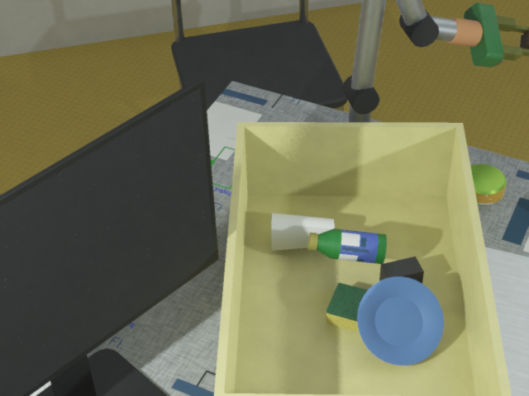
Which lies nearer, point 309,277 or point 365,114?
point 309,277

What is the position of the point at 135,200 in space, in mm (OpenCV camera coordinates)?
(-176, 3, 1350)

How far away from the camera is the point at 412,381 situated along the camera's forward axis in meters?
1.559

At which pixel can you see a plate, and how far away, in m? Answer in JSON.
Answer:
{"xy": [400, 321], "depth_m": 1.599}

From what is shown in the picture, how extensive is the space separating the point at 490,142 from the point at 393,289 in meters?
1.798

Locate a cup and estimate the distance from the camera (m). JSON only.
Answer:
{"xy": [296, 230], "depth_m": 1.731}

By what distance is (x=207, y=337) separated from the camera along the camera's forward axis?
1638 millimetres

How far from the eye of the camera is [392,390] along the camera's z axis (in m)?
1.548

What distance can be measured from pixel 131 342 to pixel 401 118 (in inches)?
76.87

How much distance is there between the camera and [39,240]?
1.251 metres

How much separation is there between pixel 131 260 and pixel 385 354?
17.51 inches

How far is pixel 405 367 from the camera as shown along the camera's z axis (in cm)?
158.0

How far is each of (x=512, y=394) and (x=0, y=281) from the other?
0.800 metres

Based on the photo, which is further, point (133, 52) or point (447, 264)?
point (133, 52)

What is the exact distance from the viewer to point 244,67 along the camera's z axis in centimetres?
284.3

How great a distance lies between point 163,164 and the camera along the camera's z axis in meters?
1.357

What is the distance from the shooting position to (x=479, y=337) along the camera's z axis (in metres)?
1.504

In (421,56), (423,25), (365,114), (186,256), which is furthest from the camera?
(421,56)

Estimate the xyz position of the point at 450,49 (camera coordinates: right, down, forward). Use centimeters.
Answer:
(68.7, -55.2, 368.1)
